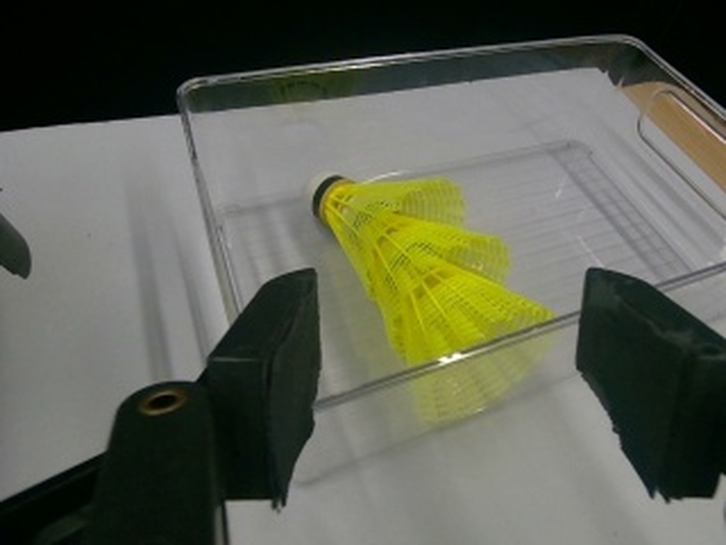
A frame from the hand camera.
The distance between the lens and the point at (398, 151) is 315 millimetres.
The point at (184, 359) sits 222 millimetres from the camera.
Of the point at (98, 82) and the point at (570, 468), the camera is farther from the point at (98, 82).
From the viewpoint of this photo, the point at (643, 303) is 79 millimetres away.
